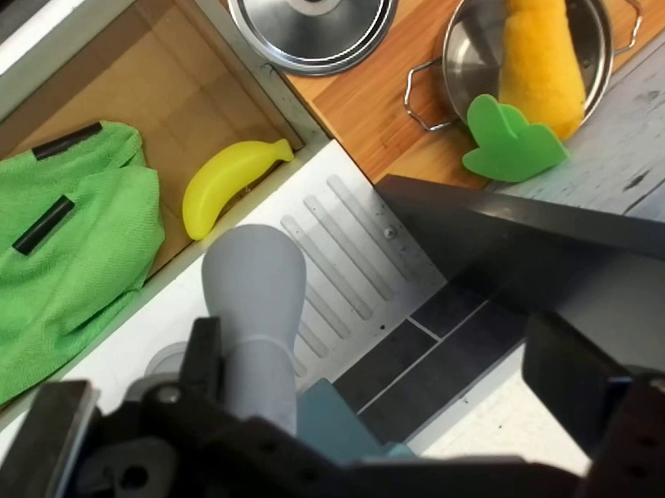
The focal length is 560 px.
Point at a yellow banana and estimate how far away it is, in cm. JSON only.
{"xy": [229, 182], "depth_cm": 40.8}
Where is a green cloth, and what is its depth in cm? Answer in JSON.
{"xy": [77, 250], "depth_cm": 37.6}
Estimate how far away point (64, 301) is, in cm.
37.4
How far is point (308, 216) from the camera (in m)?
0.339
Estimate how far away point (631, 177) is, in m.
0.221
